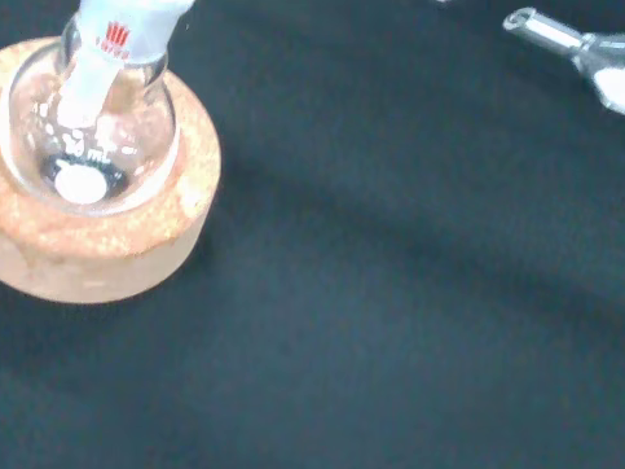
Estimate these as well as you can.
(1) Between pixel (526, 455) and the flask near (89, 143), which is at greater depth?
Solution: Pixel (526, 455) is more distant.
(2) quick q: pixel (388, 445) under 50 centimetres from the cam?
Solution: yep
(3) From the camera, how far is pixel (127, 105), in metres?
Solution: That's 0.213 metres.
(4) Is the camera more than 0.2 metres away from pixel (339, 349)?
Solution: yep
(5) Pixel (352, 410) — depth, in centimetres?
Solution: Somewhere near 25.0 centimetres.
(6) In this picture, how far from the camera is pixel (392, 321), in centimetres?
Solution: Around 27.3 centimetres.
